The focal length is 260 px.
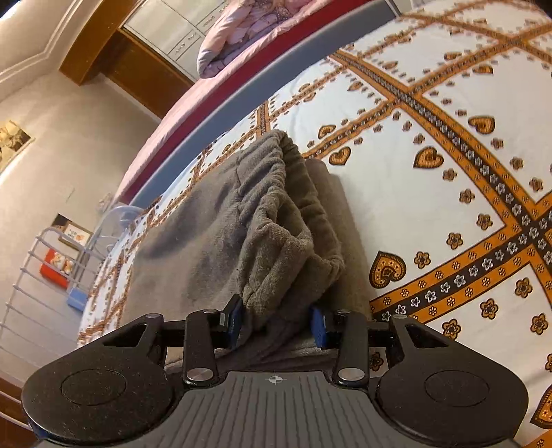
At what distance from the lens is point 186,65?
9.567 ft

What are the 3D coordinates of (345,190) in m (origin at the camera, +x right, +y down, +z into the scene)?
(0.059, -0.042, 0.214)

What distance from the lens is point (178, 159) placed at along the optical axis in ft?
3.783

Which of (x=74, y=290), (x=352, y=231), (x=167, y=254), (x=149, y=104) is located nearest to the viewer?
(x=352, y=231)

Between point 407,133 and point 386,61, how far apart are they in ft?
0.598

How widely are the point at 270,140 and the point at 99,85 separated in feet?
15.652

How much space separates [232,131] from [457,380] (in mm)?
578

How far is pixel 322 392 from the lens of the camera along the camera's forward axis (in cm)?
5.2

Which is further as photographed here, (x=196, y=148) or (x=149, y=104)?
(x=149, y=104)

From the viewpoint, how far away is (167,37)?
2531mm

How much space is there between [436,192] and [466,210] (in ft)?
0.089

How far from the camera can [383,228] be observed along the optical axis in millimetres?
171

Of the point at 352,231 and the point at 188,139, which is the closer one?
the point at 352,231

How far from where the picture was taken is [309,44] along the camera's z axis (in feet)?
2.583

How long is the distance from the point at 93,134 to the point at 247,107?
9.877 ft

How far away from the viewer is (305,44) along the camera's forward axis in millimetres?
789

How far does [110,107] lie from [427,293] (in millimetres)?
4495

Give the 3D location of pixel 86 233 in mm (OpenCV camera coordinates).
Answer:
(-1907, -54, 2079)

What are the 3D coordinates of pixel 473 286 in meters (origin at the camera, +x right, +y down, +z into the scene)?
(0.110, 0.026, 0.110)

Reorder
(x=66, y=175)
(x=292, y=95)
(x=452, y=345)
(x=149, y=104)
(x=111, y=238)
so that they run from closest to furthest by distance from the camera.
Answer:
1. (x=452, y=345)
2. (x=292, y=95)
3. (x=111, y=238)
4. (x=66, y=175)
5. (x=149, y=104)

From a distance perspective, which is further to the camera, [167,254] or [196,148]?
[196,148]

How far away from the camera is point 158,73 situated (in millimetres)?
3092

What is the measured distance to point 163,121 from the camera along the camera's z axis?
5.695ft
